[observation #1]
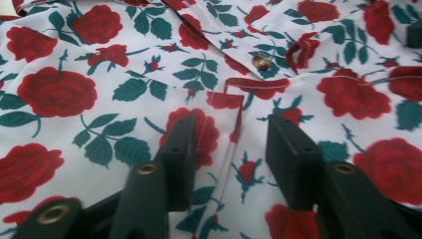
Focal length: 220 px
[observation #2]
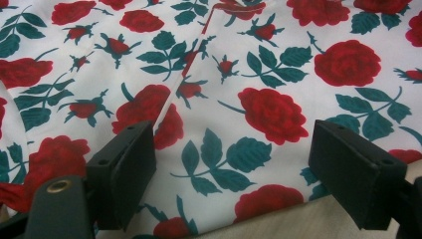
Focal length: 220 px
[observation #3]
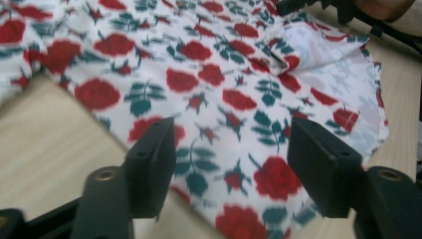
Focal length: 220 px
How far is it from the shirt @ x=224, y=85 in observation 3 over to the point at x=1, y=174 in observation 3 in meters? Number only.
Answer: 0.173
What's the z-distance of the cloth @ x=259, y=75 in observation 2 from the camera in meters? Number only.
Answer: 0.128
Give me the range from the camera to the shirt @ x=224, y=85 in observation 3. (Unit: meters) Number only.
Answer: 0.212
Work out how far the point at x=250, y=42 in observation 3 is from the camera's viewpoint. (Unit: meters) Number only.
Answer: 0.270
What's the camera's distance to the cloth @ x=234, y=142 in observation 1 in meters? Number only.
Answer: 0.103
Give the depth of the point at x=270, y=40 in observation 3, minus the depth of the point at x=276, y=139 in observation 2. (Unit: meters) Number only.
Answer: 0.164
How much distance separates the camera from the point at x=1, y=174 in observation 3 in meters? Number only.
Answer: 0.122
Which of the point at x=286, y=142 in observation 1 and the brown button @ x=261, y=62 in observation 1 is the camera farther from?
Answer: brown button @ x=261, y=62 in observation 1
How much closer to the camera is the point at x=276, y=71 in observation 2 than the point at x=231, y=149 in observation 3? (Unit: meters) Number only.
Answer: 0.038
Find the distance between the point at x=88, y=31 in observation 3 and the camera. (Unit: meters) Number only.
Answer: 0.211
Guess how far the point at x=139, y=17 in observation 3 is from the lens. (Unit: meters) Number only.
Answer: 0.248
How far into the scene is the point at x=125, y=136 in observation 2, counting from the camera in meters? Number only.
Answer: 0.076
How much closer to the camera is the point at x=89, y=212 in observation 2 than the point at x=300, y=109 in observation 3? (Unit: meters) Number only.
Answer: 0.164
